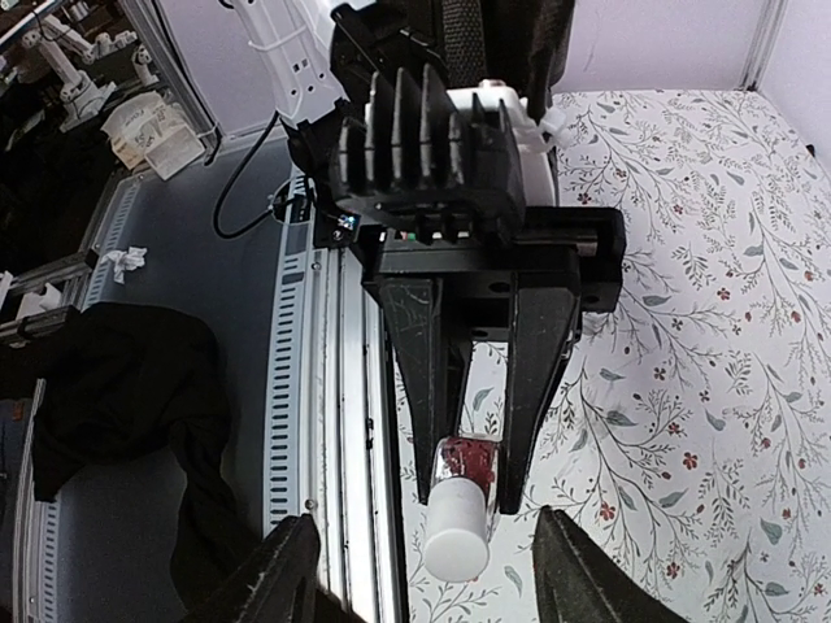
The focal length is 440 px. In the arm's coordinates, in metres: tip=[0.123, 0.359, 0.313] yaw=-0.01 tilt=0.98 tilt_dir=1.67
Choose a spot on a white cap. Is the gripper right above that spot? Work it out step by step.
White cap: pixel (457, 554)
Going straight down, the gripper lands at: (428, 535)
Error right in the picture ≈ 0.006 m
Error up in the picture ≈ -0.005 m
Picture right, in the arm's axes = (cos(yaw), sin(yaw)) = (cos(-0.01), sin(-0.01)) = (1.000, -0.010)
Picture up, in the arm's axes = (-sin(yaw), cos(yaw)) = (0.010, 1.000)
Move = error right × picture right + error up × picture up = 0.006 × (1.000, -0.010) + (-0.005) × (0.010, 1.000) = (0.006, -0.005) m
New position = tip + move = (0.123, 0.359) + (0.006, -0.005) = (0.129, 0.354) m
Distance to move = √(0.006² + (-0.005)²) = 0.008 m
Lined up (within 0.02 m)? 0.008 < 0.02, so yes
